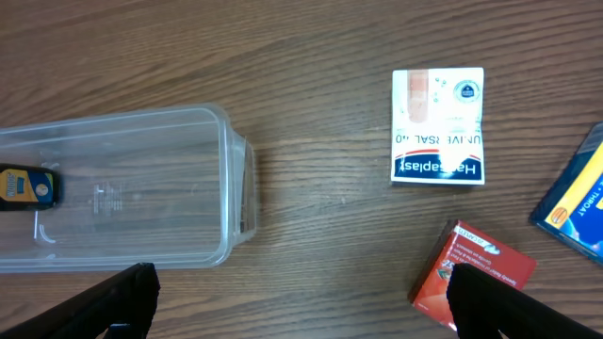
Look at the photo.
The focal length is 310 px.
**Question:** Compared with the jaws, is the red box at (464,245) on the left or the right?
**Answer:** right

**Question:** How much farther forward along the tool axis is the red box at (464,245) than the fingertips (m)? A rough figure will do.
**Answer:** roughly 0.14 meters

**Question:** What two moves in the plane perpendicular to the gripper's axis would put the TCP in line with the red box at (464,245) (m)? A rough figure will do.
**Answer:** right: 0.14 meters / down: 0.10 meters

